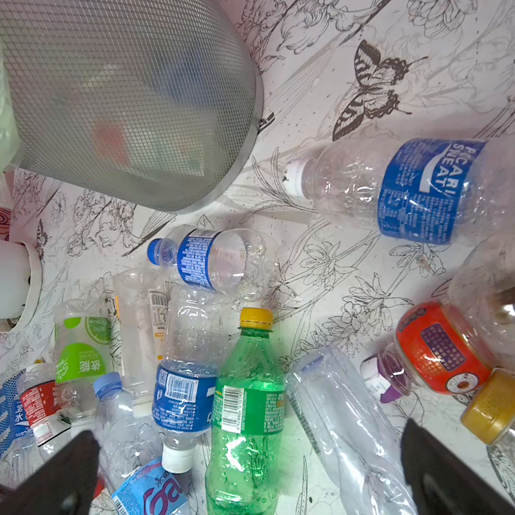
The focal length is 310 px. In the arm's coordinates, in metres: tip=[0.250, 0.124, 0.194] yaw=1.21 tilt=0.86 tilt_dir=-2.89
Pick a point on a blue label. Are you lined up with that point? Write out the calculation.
Blue label: pixel (414, 192)
Spot straight below the gripper: (375, 388)
Error right in the picture: about 0.040 m
Error up in the picture: about 0.118 m
Picture right, in the arm's axes = (cos(yaw), sin(yaw)) = (cos(1.21), sin(1.21)) = (0.353, 0.936)
Picture up, in the arm's axes = (-sin(yaw), cos(yaw)) = (-0.936, 0.353)
Move = error right * picture right + error up * picture up = 0.040 * (0.353, 0.936) + 0.118 * (-0.936, 0.353) = (-0.096, 0.079) m
New position = tip + move = (0.250, 0.124) + (-0.096, 0.079) = (0.154, 0.203) m
Distance to move = sqrt((-0.096)^2 + 0.079^2) = 0.124 m
Lined up (within 0.02 m)? 0.124 >= 0.02, so no
